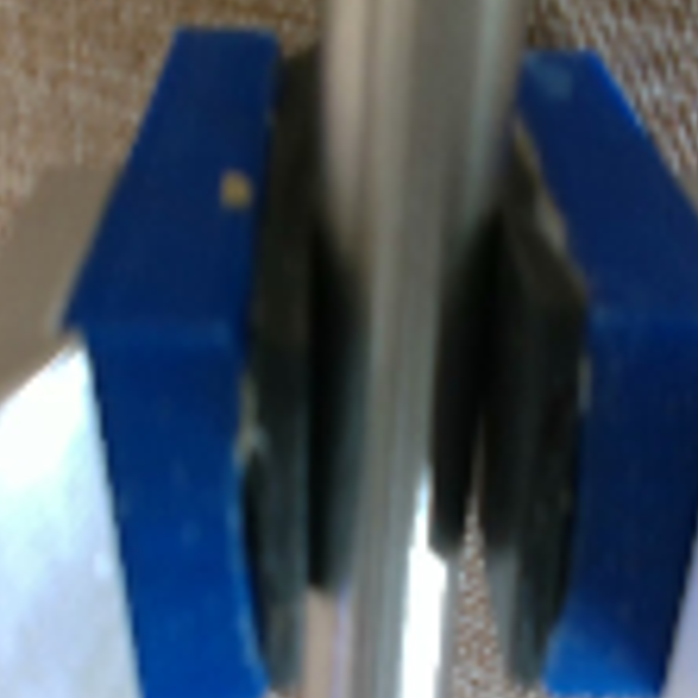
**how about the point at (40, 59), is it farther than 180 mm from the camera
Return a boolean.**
false

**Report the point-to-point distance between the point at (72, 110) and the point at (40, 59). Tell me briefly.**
distance from the point at (72, 110) to the point at (40, 59) is roughly 8 mm

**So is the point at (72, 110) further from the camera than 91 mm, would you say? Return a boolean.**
true

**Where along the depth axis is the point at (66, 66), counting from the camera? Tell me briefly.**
In this image, the depth of the point at (66, 66) is roughly 141 mm.

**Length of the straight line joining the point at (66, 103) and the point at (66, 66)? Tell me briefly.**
The Euclidean distance from the point at (66, 103) to the point at (66, 66) measures 5 mm.

